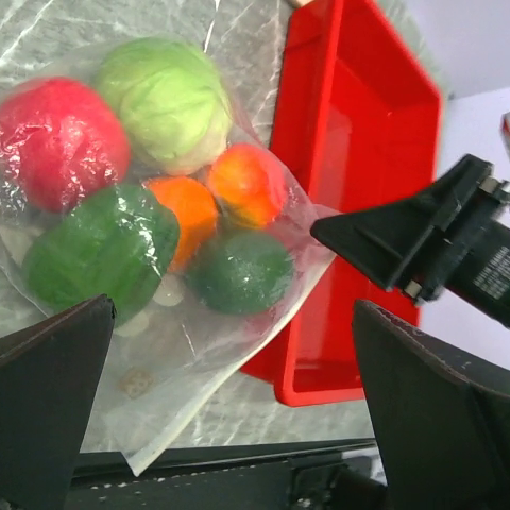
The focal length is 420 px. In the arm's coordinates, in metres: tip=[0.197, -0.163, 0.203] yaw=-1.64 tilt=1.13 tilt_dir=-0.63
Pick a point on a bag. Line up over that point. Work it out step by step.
Bag: at (118, 177)
Spot straight below the gripper: (91, 289)
Gap right in the image ≈ 0.021 m
Gap up in the image ≈ 0.063 m
Image right, in the arm's axes = (cos(yaw), sin(yaw)) = (cos(-1.64), sin(-1.64)) = (-0.069, -0.998)
Image up, in the arm's axes = (-sin(yaw), cos(yaw)) = (0.998, -0.069)
Move = gap right × image right + gap up × image up = 0.021 × (-0.069, -0.998) + 0.063 × (0.998, -0.069) = (0.061, -0.025) m
Target = tip + move = (0.197, -0.163) + (0.061, -0.025) = (0.258, -0.188) m
Length of the move = √(0.061² + (-0.025)²) = 0.066 m
Lined up before moving (within 0.02 m)? 0.066 ≥ 0.02, so no
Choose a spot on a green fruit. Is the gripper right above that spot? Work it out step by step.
Green fruit: at (241, 271)
Spot straight below the gripper: (91, 289)
Gap right in the image ≈ 0.101 m
Gap up in the image ≈ 0.008 m
Image right, in the arm's axes = (cos(yaw), sin(yaw)) = (cos(-1.64), sin(-1.64)) = (-0.069, -0.998)
Image up, in the arm's axes = (-sin(yaw), cos(yaw)) = (0.998, -0.069)
Move = gap right × image right + gap up × image up = 0.101 × (-0.069, -0.998) + 0.008 × (0.998, -0.069) = (0.001, -0.101) m
Target = tip + move = (0.197, -0.163) + (0.001, -0.101) = (0.198, -0.264) m
Length of the move = √(0.001² + (-0.101)²) = 0.101 m
Lined up (within 0.02 m)? 0.101 ≥ 0.02, so no
